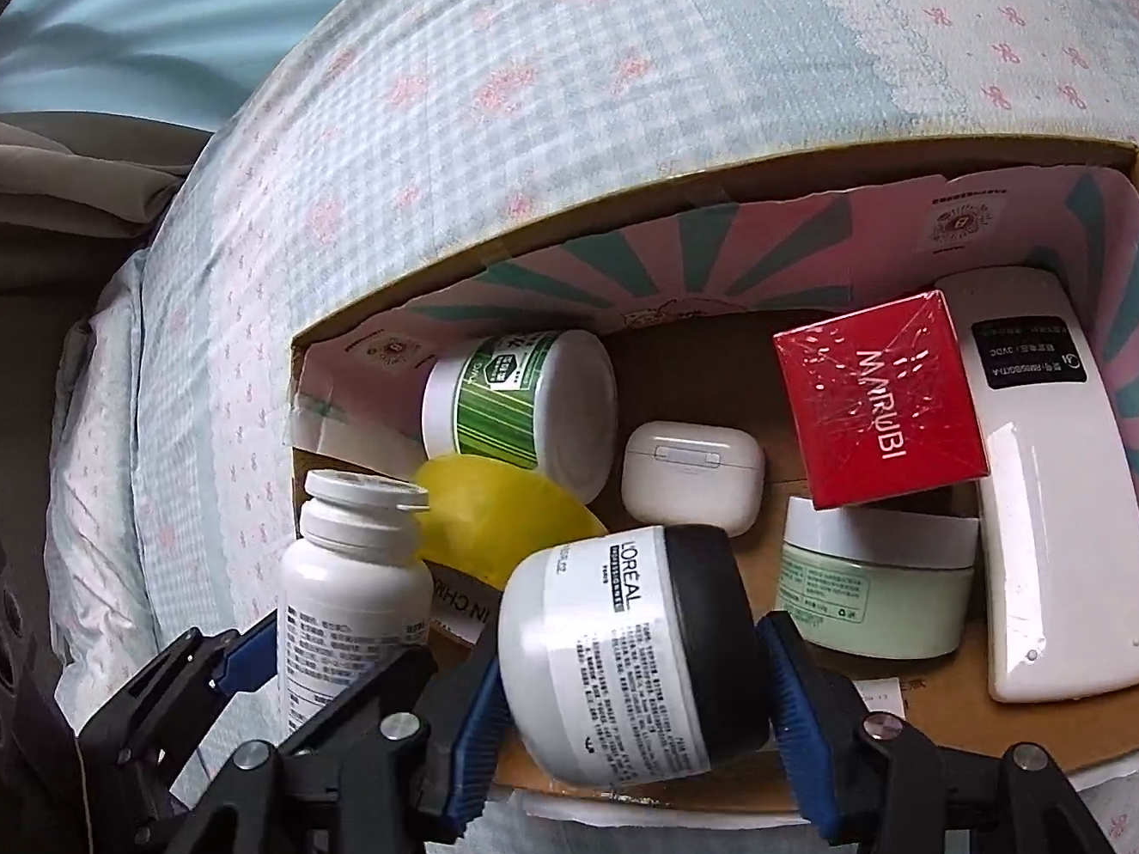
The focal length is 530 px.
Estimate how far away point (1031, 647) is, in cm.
11.0
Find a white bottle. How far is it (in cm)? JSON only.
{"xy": [356, 583], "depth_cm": 12.1}
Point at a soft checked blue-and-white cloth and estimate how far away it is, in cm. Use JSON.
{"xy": [542, 59], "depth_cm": 23.8}
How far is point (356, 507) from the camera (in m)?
0.126
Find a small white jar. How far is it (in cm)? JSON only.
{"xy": [528, 401], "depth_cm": 17.2}
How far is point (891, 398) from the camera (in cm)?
10.1
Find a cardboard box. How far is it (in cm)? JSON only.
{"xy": [881, 405], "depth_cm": 10.2}
